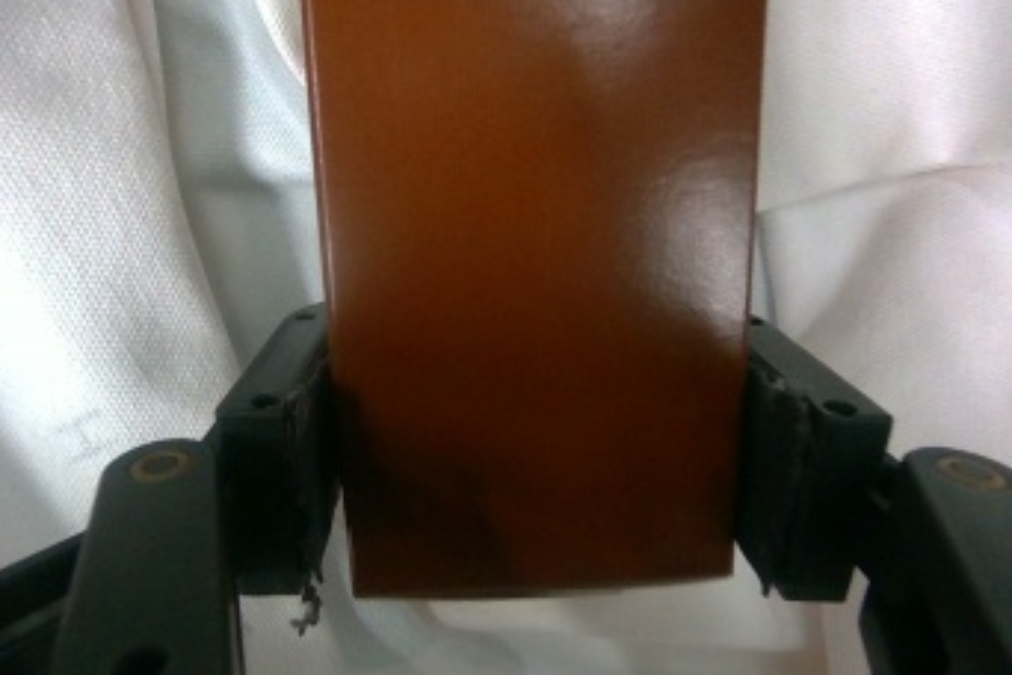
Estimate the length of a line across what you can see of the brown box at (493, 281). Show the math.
Physical size ≈ 4.8 cm
Edge pixels: (326, 281), (747, 281)
Size in pixels = 747 - 326 = 421 px
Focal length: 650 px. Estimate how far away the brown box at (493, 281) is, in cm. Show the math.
Depth = focal length * physical size / size in pixels = 650 * 4.8 / 421 = 7.4 cm
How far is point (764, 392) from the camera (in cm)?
7.6
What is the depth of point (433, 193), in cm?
7.2
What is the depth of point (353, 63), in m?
0.069
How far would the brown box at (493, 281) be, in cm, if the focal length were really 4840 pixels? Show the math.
Depth = focal length * physical size / size in pixels = 4840 * 4.8 / 421 = 55.2 cm
